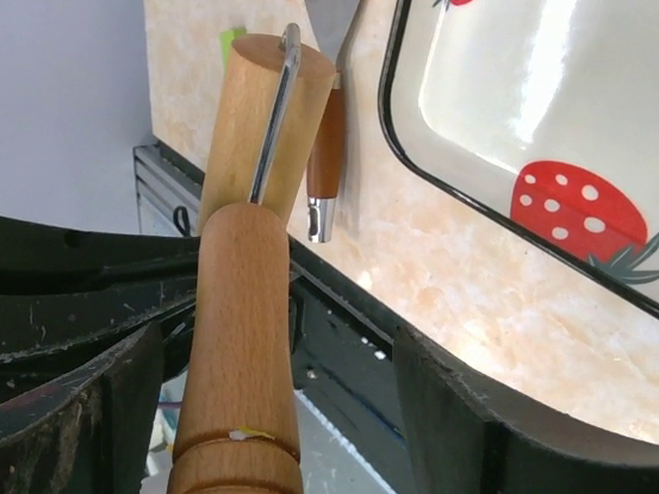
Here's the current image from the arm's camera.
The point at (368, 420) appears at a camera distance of 43.7 centimetres.
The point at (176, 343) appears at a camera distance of 20.1 centimetres.
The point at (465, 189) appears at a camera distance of 30.6 centimetres.
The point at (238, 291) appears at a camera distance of 13.5 centimetres.
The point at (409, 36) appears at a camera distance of 31.3 centimetres.
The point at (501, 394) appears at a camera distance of 9.6 centimetres.
